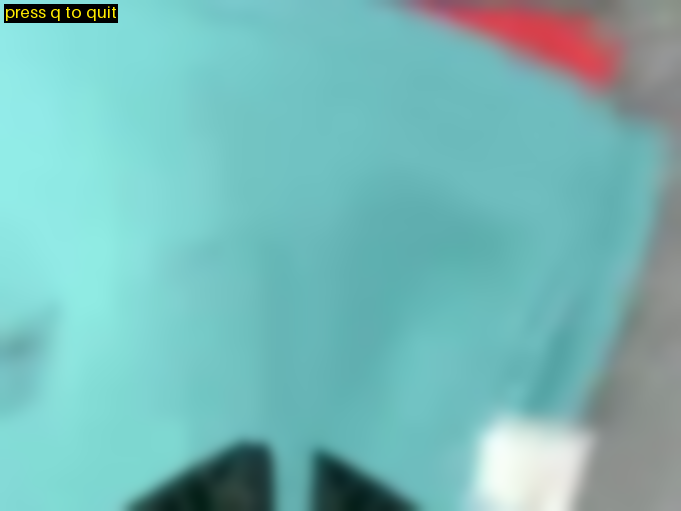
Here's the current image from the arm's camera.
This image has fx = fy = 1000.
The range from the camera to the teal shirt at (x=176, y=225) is 166 millimeters.
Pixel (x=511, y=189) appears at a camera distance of 162 millimeters.
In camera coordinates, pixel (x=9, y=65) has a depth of 171 millimeters.
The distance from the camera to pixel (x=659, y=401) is 240 millimeters.
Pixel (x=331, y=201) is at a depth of 164 millimeters.
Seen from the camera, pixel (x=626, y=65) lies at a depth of 237 millimeters.
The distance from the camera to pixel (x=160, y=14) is 164 millimeters.
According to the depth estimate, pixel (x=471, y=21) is 227 millimeters from the camera.
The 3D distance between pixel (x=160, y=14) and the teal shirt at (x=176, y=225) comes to 34 millimeters.
